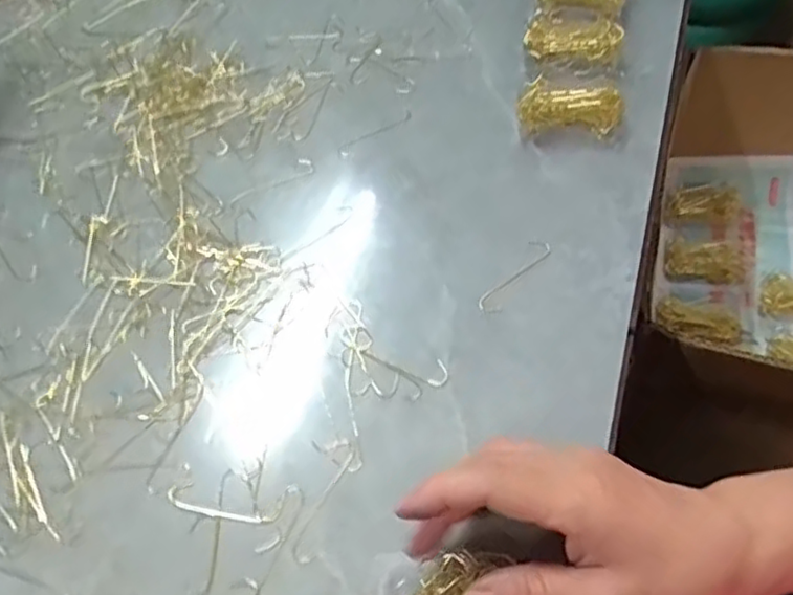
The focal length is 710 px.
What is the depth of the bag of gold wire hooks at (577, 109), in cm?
48.9
